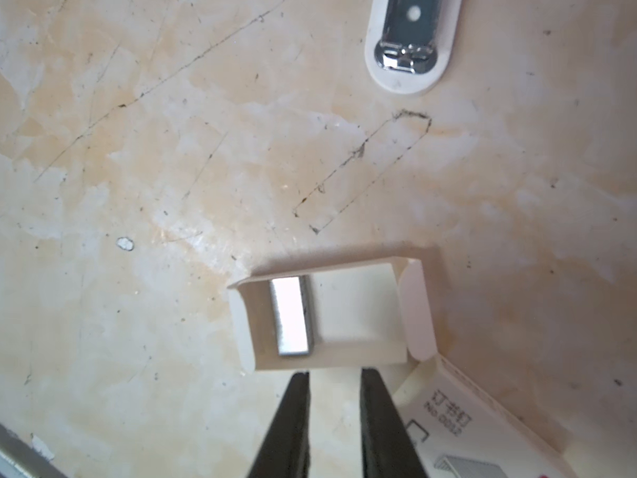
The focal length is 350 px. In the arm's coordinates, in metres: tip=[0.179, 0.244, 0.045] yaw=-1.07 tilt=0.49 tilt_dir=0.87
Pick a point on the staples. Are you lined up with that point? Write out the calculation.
Staples: pixel (291, 318)
Spot straight below the gripper: (327, 396)
Offset right in the image: about -0.019 m
Offset up in the image: about 0.008 m
Image right, in the arm's axes = (cos(yaw), sin(yaw)) = (cos(-1.07), sin(-1.07)) = (0.480, -0.877)
Image up, in the arm's axes = (-sin(yaw), cos(yaw)) = (0.877, 0.480)
Move = offset right * image right + offset up * image up = -0.019 * (0.480, -0.877) + 0.008 * (0.877, 0.480) = (-0.002, 0.021) m
New position = tip + move = (0.179, 0.244) + (-0.002, 0.021) = (0.177, 0.265) m
Distance to move = sqrt((-0.002)^2 + 0.021^2) = 0.021 m
Lined up (within 0.02 m)? 0.021 >= 0.02, so no
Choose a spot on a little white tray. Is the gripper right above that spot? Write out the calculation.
Little white tray: pixel (370, 355)
Spot straight below the gripper: (327, 396)
Offset right in the image: about 0.009 m
Offset up in the image: about 0.000 m
Image right, in the arm's axes = (cos(yaw), sin(yaw)) = (cos(-1.07), sin(-1.07)) = (0.480, -0.877)
Image up, in the arm's axes = (-sin(yaw), cos(yaw)) = (0.877, 0.480)
Move = offset right * image right + offset up * image up = 0.009 * (0.480, -0.877) + 0.000 * (0.877, 0.480) = (0.004, -0.008) m
New position = tip + move = (0.179, 0.244) + (0.004, -0.008) = (0.183, 0.236) m
Distance to move = sqrt(0.004^2 + (-0.008)^2) = 0.009 m
Lined up (within 0.02 m)? 0.009 < 0.02, so yes
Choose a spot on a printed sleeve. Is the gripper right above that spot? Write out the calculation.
Printed sleeve: pixel (491, 460)
Spot straight below the gripper: (327, 396)
Offset right in the image: about 0.046 m
Offset up in the image: about -0.026 m
Image right, in the arm's axes = (cos(yaw), sin(yaw)) = (cos(-1.07), sin(-1.07)) = (0.480, -0.877)
Image up, in the arm's axes = (-sin(yaw), cos(yaw)) = (0.877, 0.480)
Move = offset right * image right + offset up * image up = 0.046 * (0.480, -0.877) + (-0.026) * (0.877, 0.480) = (-0.001, -0.053) m
New position = tip + move = (0.179, 0.244) + (-0.001, -0.053) = (0.178, 0.191) m
Distance to move = sqrt((-0.001)^2 + (-0.053)^2) = 0.053 m
Lined up (within 0.02 m)? 0.053 >= 0.02, so no
